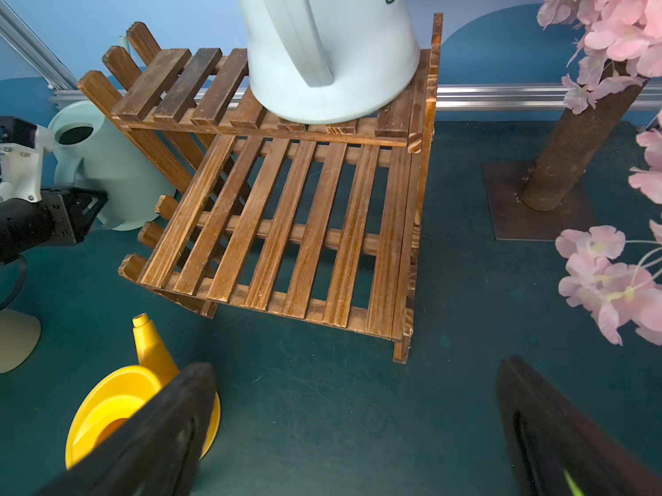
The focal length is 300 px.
(1) Tell me which way, left or right, the TCP should go for the small yellow container located at (131, 384).
Solution: Left.
(2) remaining end effector advance to the brown slatted shelf rack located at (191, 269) in mm?
Solution: 205 mm.
(3) left or right of the jaws: the brown slatted shelf rack
Solution: Left.
(4) please estimate depth for the small yellow container located at (131, 384)
[mm]
Solution: 308 mm.
